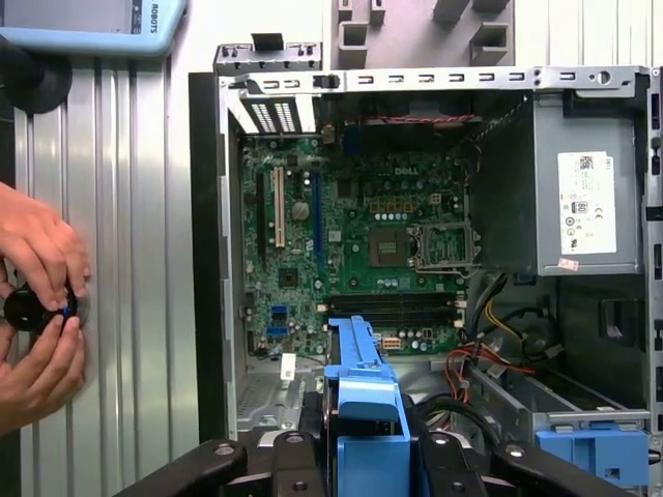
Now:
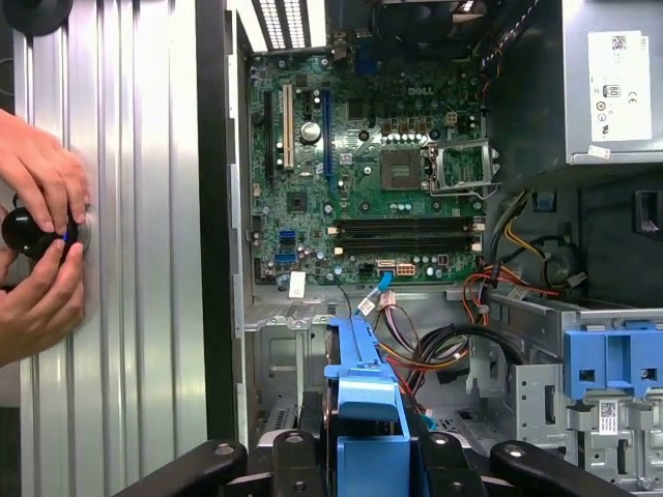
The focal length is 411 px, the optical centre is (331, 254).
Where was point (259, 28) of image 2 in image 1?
[250, 117]
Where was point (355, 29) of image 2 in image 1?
[343, 120]
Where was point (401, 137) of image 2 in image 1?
[388, 216]
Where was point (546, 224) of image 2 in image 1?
[526, 297]
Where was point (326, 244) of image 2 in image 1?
[316, 318]
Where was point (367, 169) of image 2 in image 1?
[355, 246]
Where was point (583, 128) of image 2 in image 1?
[553, 242]
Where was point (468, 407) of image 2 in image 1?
hidden
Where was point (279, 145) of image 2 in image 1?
[270, 224]
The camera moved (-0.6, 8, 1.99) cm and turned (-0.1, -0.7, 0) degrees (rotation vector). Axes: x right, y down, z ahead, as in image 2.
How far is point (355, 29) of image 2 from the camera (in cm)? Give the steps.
In image 1: (343, 120)
Lens distortion: small
With the camera's turn undone = (343, 120) rotated by (0.1, 0.7, 0) degrees = (348, 119)
Parallax in y = 119 − 29 = 90 px
Pixels from centre = 119 − 254 = -135 px
Depth = (focal length × move down − pixels from centre × move ahead) / parallax = (411 × 8 − (-135) × 1.99) / 90 = (3288 − (-268.65)) / 90 = 3556.65 / 90 = 39.5 cm
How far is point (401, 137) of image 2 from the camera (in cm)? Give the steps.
In image 1: (388, 216)
Lens distortion: small
With the camera's turn undone = (388, 216) rotated by (0.1, 0.7, 0) degrees = (393, 215)
Parallax in y = 215 − 137 = 78 px
Pixels from centre = 215 − 254 = -39 px
Depth = (focal length × move down − pixels from centre × move ahead) / parallax = (411 × 8 − (-39) × 1.99) / 78 = (3288 − (-77.61)) / 78 = 3365.61 / 78 = 43.1 cm
